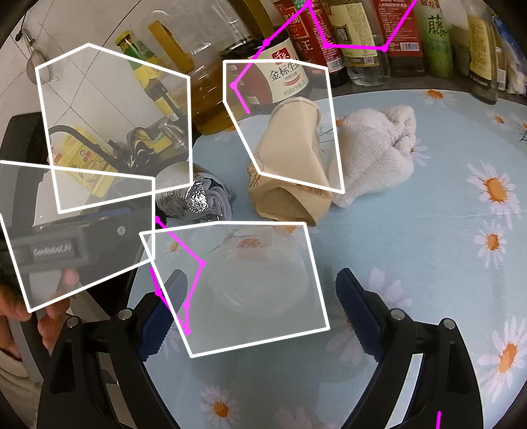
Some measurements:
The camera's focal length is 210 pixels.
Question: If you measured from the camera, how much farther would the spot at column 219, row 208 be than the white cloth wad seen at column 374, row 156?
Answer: About 8 cm

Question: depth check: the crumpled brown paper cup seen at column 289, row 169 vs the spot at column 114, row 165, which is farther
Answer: The spot at column 114, row 165

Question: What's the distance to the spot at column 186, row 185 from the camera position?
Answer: About 17 cm

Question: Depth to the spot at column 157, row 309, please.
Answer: About 8 cm

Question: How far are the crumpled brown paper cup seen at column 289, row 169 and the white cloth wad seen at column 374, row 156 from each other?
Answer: About 6 cm

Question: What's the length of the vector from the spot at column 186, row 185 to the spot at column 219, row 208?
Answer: About 4 cm

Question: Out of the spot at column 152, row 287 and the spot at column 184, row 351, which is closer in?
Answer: The spot at column 184, row 351

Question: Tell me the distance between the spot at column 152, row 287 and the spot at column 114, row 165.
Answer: About 47 cm

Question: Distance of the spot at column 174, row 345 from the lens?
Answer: About 15 cm

